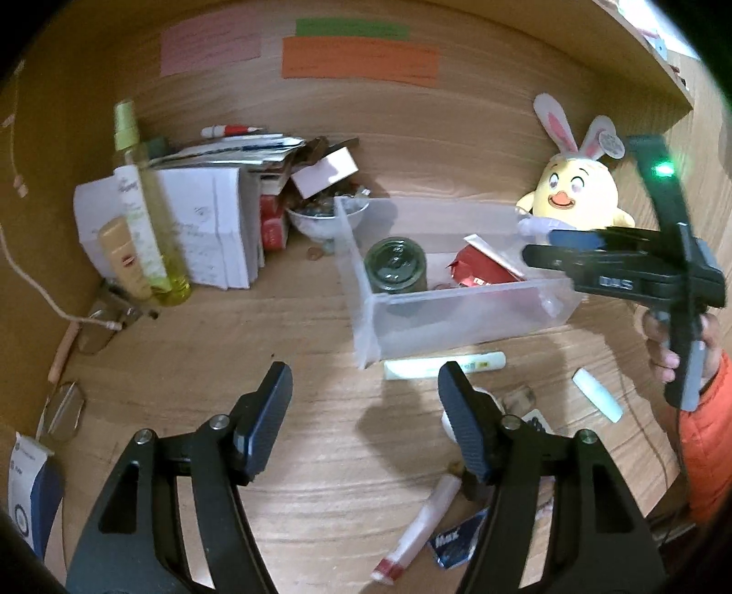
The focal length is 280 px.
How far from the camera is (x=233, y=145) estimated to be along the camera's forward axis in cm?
23.5

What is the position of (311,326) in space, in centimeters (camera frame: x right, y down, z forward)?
(-4.9, 2.8, 25.3)

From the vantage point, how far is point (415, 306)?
183 mm

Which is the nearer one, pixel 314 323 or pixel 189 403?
pixel 189 403

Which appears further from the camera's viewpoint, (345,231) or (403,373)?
(345,231)

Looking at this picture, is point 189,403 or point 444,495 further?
point 189,403

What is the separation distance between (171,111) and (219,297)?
0.279m

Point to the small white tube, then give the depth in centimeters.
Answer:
(418, 368), 21.0 centimeters

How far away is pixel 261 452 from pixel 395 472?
123 millimetres

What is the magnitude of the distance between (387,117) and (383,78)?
0.191 ft

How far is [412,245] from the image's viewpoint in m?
0.183

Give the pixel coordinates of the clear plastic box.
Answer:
[457, 311]

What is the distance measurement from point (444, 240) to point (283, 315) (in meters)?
0.218

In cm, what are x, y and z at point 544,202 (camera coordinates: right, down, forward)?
(27.6, -14.5, 35.5)

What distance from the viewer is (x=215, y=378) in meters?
0.199

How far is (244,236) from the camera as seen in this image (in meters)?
0.246

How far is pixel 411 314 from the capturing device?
0.188 metres

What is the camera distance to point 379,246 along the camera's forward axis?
18.9 centimetres

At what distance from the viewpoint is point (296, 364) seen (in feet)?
0.720
